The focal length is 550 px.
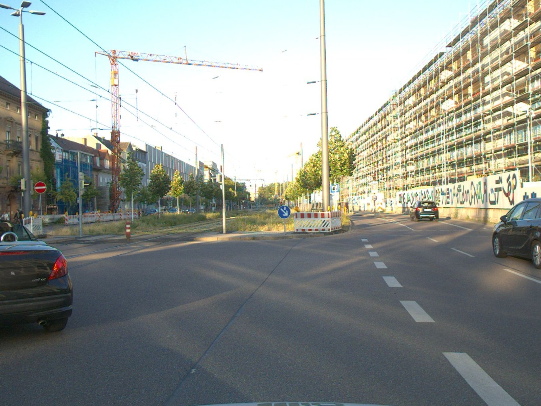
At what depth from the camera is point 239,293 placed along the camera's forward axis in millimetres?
9428

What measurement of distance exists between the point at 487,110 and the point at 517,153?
29.0ft

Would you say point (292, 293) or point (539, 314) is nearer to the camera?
point (539, 314)

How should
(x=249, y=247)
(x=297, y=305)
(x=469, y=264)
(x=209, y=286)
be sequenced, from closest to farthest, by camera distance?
1. (x=297, y=305)
2. (x=209, y=286)
3. (x=469, y=264)
4. (x=249, y=247)

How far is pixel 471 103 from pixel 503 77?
7.54 metres

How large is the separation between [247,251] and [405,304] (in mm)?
10185

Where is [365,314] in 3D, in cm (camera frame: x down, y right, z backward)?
(147, 131, -755)

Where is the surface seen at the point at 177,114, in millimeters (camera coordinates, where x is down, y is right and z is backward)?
(-4553, -5020, -29419)

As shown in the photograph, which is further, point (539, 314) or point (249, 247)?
point (249, 247)

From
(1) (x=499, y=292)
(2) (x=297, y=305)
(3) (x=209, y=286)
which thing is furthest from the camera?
(3) (x=209, y=286)

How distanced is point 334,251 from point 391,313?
32.9ft

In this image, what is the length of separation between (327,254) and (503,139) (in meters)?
47.2

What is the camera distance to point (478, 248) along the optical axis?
1803 centimetres

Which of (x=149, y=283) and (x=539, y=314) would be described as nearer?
(x=539, y=314)

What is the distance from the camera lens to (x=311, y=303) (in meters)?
8.57

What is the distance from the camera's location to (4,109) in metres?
64.1

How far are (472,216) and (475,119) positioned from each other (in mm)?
25769

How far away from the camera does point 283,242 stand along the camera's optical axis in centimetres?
2193

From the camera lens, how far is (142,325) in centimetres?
702

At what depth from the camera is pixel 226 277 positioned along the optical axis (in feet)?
38.6

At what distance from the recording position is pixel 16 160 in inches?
2622

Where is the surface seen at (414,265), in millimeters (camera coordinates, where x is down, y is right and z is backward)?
(1467, 3530, -13395)

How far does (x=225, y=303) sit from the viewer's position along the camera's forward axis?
8.59m
